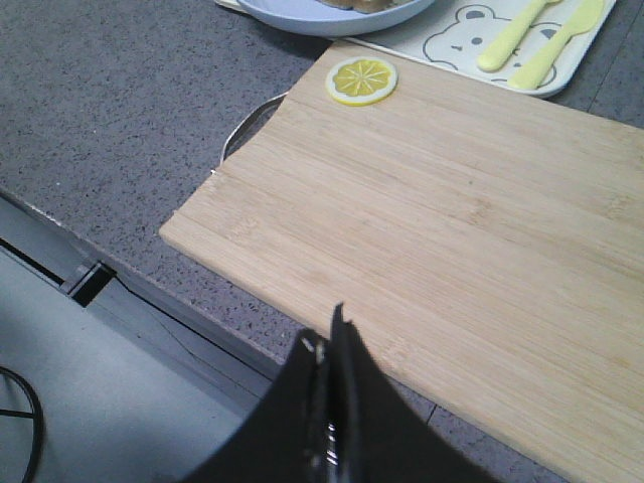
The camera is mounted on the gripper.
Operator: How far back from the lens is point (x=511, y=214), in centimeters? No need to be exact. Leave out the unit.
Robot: 32
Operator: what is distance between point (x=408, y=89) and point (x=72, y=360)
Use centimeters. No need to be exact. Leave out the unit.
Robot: 117
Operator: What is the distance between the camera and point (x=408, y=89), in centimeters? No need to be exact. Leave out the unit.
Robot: 40
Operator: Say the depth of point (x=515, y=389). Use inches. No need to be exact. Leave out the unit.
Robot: 10
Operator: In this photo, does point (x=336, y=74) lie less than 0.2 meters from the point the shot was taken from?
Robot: No.
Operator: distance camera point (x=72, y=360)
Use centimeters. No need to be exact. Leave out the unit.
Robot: 124
